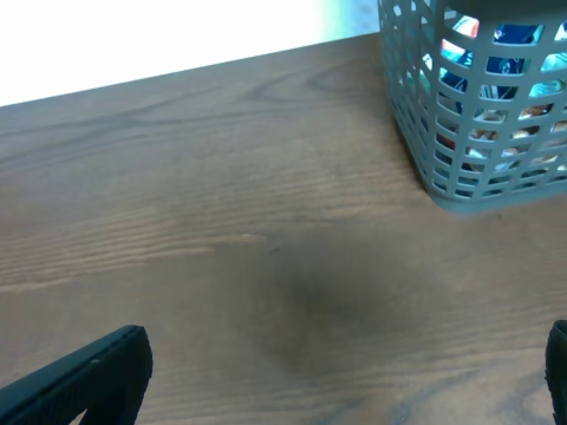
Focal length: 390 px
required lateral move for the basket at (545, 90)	Right.
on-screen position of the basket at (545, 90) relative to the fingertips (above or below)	Above.
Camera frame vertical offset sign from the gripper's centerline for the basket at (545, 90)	Up.
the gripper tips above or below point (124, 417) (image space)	Above.
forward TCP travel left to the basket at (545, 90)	21.0 centimetres.
